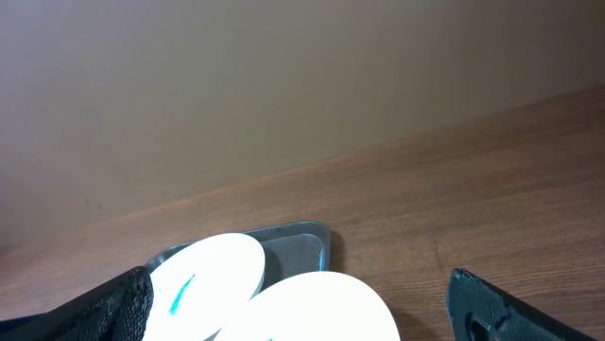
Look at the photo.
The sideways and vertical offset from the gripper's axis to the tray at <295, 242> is 0.3 in left and 7.6 in down.
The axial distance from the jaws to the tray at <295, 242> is 10.5 in.
